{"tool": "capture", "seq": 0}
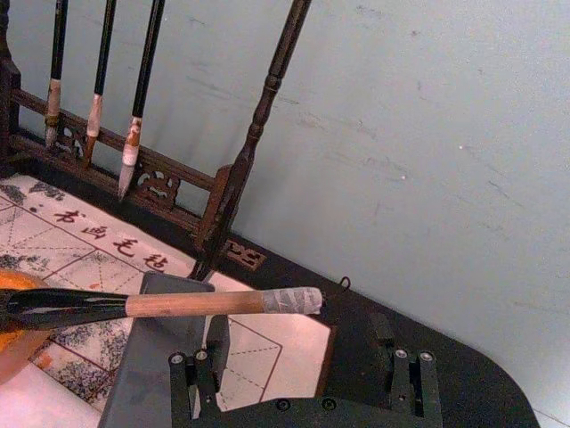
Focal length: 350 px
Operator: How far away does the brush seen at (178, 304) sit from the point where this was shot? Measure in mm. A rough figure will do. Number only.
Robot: 203
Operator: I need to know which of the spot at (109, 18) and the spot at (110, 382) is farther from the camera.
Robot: spot at (109, 18)
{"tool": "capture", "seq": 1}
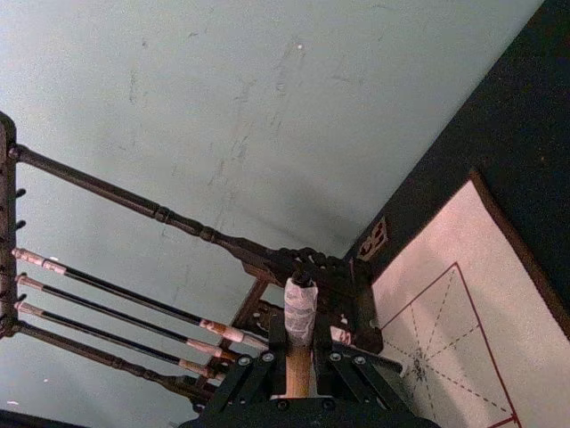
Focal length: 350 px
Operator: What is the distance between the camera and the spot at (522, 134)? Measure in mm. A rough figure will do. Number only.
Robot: 227
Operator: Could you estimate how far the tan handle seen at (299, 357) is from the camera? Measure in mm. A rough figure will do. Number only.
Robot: 161
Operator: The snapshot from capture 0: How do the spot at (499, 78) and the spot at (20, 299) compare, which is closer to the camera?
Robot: spot at (20, 299)
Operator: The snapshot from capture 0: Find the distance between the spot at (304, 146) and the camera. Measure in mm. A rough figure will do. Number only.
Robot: 400
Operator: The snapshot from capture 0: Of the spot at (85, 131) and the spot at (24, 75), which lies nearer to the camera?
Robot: spot at (85, 131)
